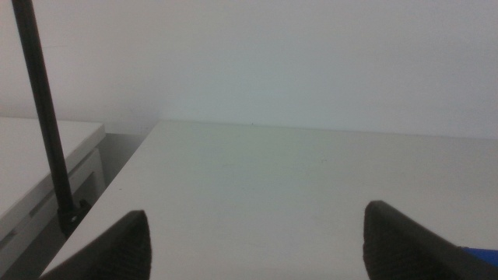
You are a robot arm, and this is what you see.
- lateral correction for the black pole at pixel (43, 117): left
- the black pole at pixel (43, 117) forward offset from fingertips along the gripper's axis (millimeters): 315
